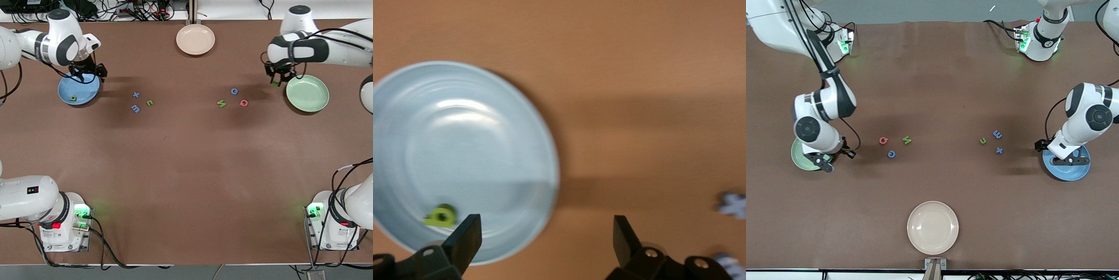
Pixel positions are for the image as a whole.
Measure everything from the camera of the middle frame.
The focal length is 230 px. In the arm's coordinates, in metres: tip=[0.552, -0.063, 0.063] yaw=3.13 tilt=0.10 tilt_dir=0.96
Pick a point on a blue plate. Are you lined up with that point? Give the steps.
Blue plate: pixel (489, 174)
Spot straight below the gripper: (552, 202)
Offset right in the picture ≈ -0.066 m
Offset up in the picture ≈ 0.019 m
Picture right, in the arm's axes = (cos(yaw), sin(yaw)) = (cos(3.13), sin(3.13)) = (-1.000, 0.012)
Picture up, in the arm's axes = (-sin(yaw), cos(yaw)) = (-0.012, -1.000)
Move = offset right * picture right + offset up * picture up = -0.066 * (-1.000, 0.012) + 0.019 * (-0.012, -1.000) = (0.066, -0.020) m
Goal = tip + move = (0.552, -0.063) + (0.066, -0.020) = (0.618, -0.083) m
Distance to move = sqrt(0.066^2 + (-0.020)^2) = 0.069 m
Lined up (within 0.02 m)? 0.069 >= 0.02, so no
